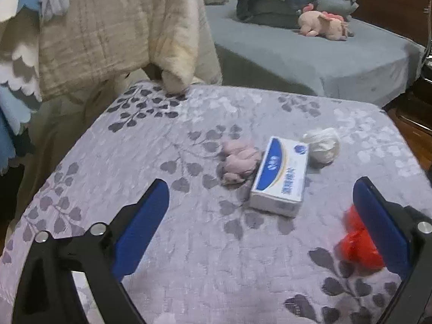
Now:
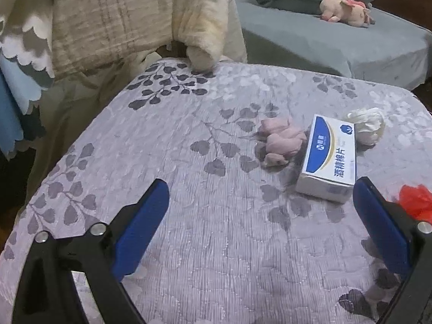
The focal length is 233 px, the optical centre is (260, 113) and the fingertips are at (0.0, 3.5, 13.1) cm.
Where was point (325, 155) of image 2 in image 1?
[275, 174]
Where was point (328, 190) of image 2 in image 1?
[277, 206]
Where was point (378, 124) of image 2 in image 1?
[332, 143]
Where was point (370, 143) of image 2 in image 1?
[326, 161]
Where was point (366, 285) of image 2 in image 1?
[312, 291]
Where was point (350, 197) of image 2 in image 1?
[299, 210]
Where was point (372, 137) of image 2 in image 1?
[327, 156]
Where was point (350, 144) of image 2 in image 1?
[301, 163]
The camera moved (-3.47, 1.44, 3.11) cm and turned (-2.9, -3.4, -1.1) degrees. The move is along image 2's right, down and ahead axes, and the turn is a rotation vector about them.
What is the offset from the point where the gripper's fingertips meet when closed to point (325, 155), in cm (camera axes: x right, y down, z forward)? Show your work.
In image 1: (275, 174)
Lens distortion: too large to triangulate
Estimated depth ≈ 22.7 cm
Right of the camera ≈ 6.6 cm
Down from the camera ≈ 4.3 cm
Offset = (right, down, depth) - fingertips = (6.6, 4.3, 22.7) - (0.0, 3.5, 13.1) = (6.6, 0.8, 9.6) cm
Between the fingers? no
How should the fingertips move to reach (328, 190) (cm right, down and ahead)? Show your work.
In image 1: (277, 206)
Lens distortion: too large to triangulate
Estimated depth ≈ 20.8 cm
Right of the camera ≈ 6.4 cm
Down from the camera ≈ 7.4 cm
Offset = (right, down, depth) - fingertips = (6.4, 7.4, 20.8) - (0.0, 3.5, 13.1) = (6.4, 3.9, 7.7) cm
Between the fingers? no
